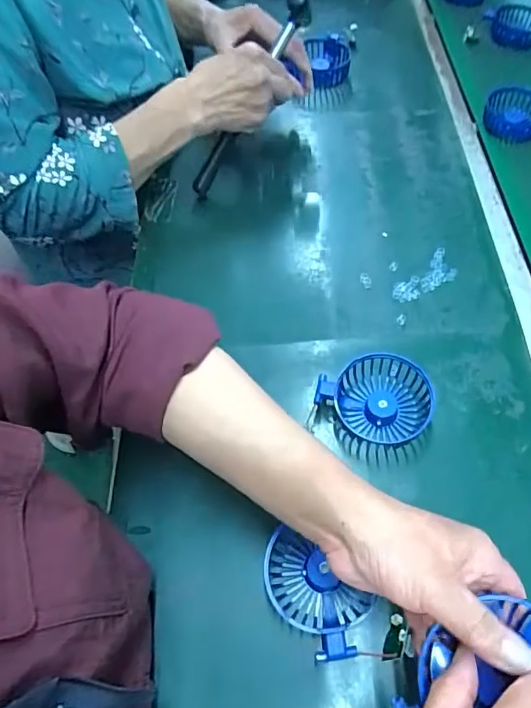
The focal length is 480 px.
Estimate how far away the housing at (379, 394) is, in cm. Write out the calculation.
Endpoints: (313, 399), (435, 399)
True size ≈ 11.3 cm
Size in pixels = 435 - 313 = 122 px
Depth = focal length * true size / size in pixels = 480 * 11.3 / 122 = 44.5 cm
